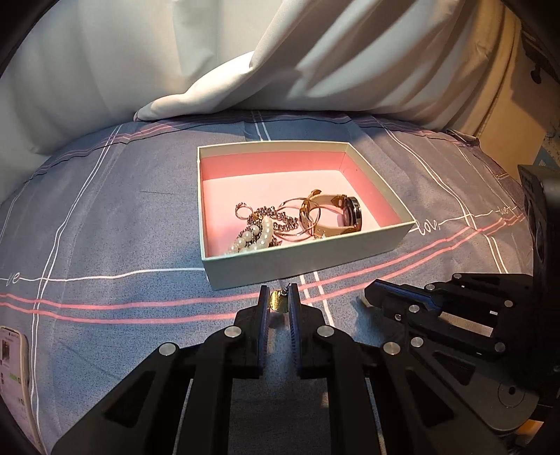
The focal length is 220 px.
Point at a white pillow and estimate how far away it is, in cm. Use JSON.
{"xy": [244, 69], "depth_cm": 22.2}
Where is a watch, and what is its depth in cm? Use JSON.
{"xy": [336, 213], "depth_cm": 24.1}
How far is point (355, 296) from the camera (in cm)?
17.9
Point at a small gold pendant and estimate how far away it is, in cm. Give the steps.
Location: (278, 301)
Endpoints: (278, 289), (279, 312)
Span in pixels = √((279 - 278)² + (312 - 289)²) = 23 px
Actual span ≈ 1.5 cm
Depth = focal length · actual span / span in pixels = 220 · 1.5 / 23 = 14.3 cm
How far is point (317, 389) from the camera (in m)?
0.125
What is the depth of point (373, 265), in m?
0.202
